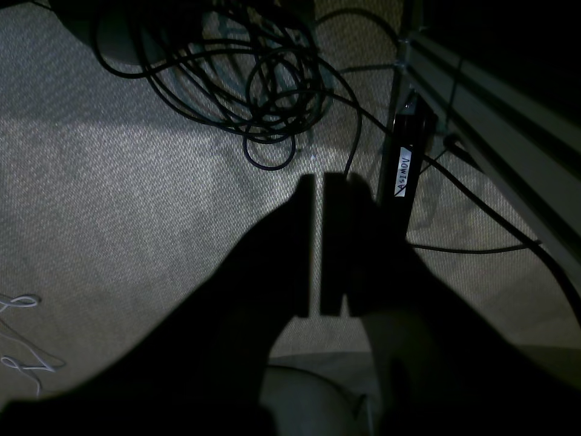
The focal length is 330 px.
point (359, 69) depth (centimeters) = 67.5
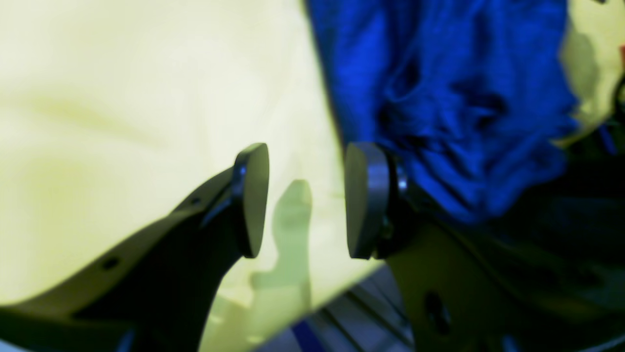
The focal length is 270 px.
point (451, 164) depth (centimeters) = 19.3
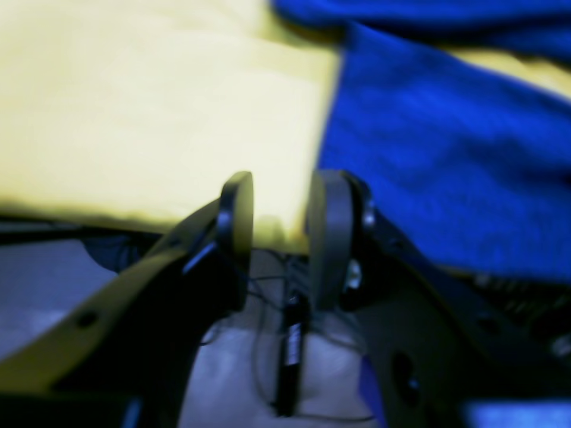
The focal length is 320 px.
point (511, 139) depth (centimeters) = 17.0
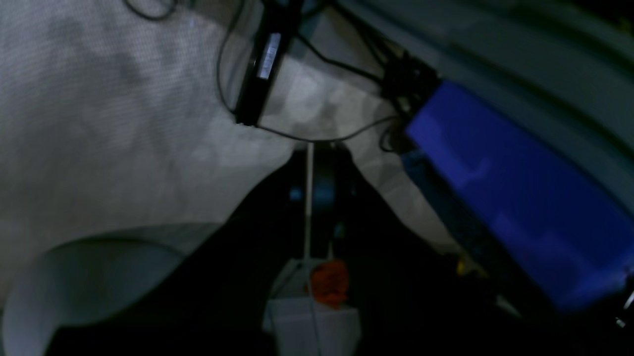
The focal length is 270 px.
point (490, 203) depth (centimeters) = 12.5
